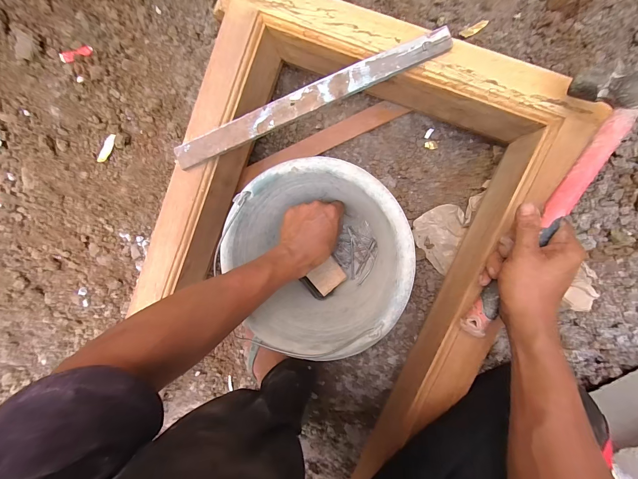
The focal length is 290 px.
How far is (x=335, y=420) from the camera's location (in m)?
0.559

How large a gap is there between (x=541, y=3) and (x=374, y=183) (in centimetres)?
46.1

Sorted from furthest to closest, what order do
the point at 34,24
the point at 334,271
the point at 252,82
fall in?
the point at 34,24 → the point at 334,271 → the point at 252,82

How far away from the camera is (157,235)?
16.52 inches

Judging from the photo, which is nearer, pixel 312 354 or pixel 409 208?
pixel 312 354

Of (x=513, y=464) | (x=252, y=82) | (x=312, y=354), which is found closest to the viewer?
(x=513, y=464)

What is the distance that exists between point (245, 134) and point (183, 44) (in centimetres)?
30.7

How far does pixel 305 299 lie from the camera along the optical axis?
1.625ft

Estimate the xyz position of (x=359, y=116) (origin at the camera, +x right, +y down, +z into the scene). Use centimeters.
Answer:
(7.1, -21.6, 50.3)

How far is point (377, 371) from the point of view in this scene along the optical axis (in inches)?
21.03

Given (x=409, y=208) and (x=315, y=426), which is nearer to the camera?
(x=409, y=208)

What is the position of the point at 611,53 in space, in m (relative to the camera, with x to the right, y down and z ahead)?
(0.466, -0.297, 0.458)

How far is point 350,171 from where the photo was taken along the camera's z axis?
0.355 meters

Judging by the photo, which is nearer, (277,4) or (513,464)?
(513,464)

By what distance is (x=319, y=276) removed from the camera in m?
0.494

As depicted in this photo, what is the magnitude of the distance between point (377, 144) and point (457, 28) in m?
0.237

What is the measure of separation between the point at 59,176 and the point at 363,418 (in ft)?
2.524

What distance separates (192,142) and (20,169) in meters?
0.491

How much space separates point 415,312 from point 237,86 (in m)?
0.458

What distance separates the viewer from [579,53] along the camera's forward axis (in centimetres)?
45.6

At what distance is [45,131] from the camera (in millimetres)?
564

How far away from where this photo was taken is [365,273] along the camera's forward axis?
1.648ft

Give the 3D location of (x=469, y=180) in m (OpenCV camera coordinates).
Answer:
(0.267, -0.105, 0.510)
